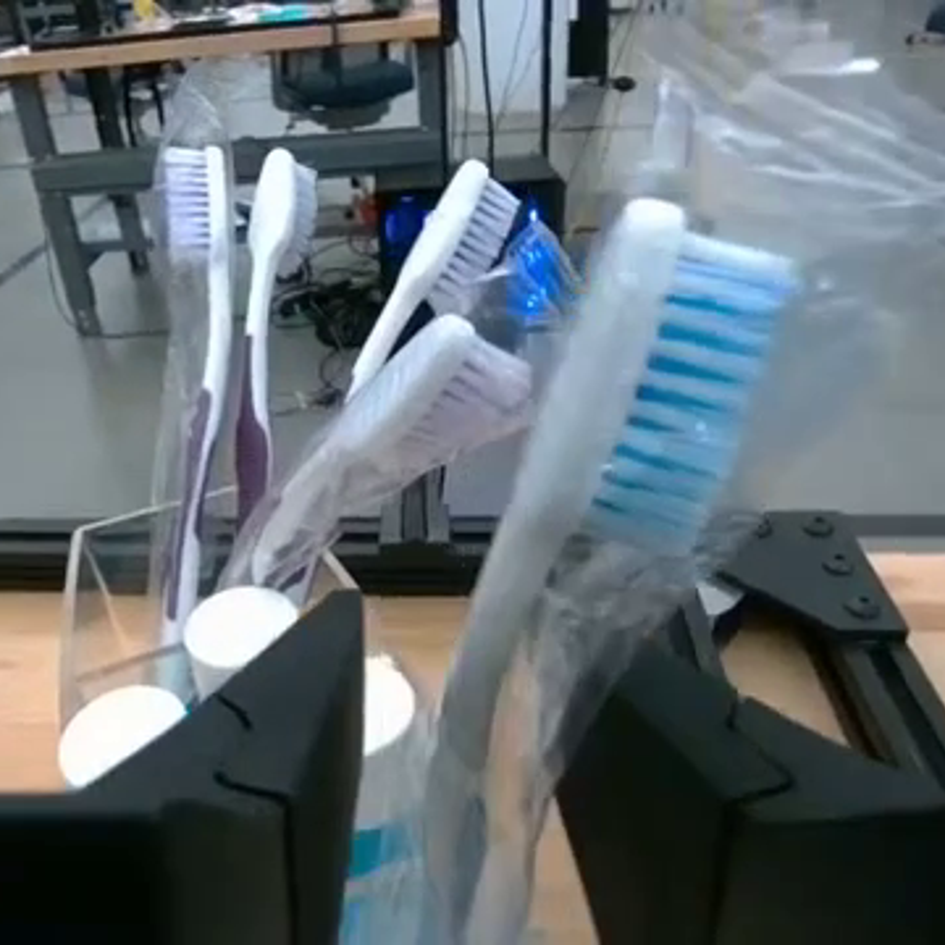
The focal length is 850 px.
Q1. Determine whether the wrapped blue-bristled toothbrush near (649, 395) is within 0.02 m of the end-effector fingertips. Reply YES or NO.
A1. NO

